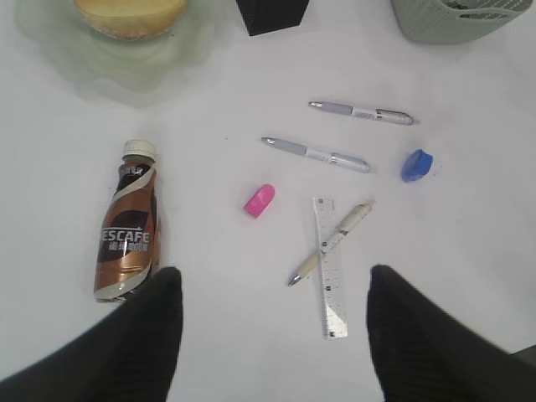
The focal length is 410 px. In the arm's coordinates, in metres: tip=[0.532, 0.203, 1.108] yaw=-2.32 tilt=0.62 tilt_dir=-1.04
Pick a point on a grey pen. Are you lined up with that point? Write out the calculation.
Grey pen: at (345, 161)
Going straight down, the gripper lands at: (210, 282)
Error right in the picture ~ 0.158 m
Error up in the picture ~ 0.146 m
Picture right, in the arm's axes = (cos(yaw), sin(yaw)) = (cos(-2.32), sin(-2.32)) = (-0.681, -0.732)
Picture up, in the arm's axes = (-sin(yaw), cos(yaw)) = (0.732, -0.681)
Move = error right * picture right + error up * picture up = 0.158 * (-0.681, -0.732) + 0.146 * (0.732, -0.681) = (-0.001, -0.215) m
New position = tip + move = (0.532, 0.203) + (-0.001, -0.215) = (0.531, -0.012) m
Length of the move = sqrt((-0.001)**2 + (-0.215)**2) = 0.215 m
Lined up (within 0.02 m)? 0.215 >= 0.02, so no
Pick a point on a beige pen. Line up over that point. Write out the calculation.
Beige pen: at (362, 209)
Going straight down, the gripper lands at: (210, 282)
Error right in the picture ~ 0.176 m
Error up in the picture ~ 0.086 m
Picture right, in the arm's axes = (cos(yaw), sin(yaw)) = (cos(-2.32), sin(-2.32)) = (-0.681, -0.732)
Picture up, in the arm's axes = (-sin(yaw), cos(yaw)) = (0.732, -0.681)
Move = error right * picture right + error up * picture up = 0.176 * (-0.681, -0.732) + 0.086 * (0.732, -0.681) = (-0.057, -0.187) m
New position = tip + move = (0.532, 0.203) + (-0.057, -0.187) = (0.475, 0.016) m
Length of the move = sqrt((-0.057)**2 + (-0.187)**2) = 0.195 m
Already lined up (within 0.02 m)? 0.195 >= 0.02, so no
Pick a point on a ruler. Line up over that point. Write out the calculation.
Ruler: at (333, 306)
Going straight down, the gripper lands at: (210, 282)
Error right in the picture ~ 0.139 m
Error up in the picture ~ -0.024 m
Picture right, in the arm's axes = (cos(yaw), sin(yaw)) = (cos(-2.32), sin(-2.32)) = (-0.681, -0.732)
Picture up, in the arm's axes = (-sin(yaw), cos(yaw)) = (0.732, -0.681)
Move = error right * picture right + error up * picture up = 0.139 * (-0.681, -0.732) + (-0.024) * (0.732, -0.681) = (-0.112, -0.085) m
New position = tip + move = (0.532, 0.203) + (-0.112, -0.085) = (0.420, 0.118) m
Length of the move = sqrt((-0.112)**2 + (-0.085)**2) = 0.141 m
Already lined up (within 0.02 m)? 0.141 >= 0.02, so no
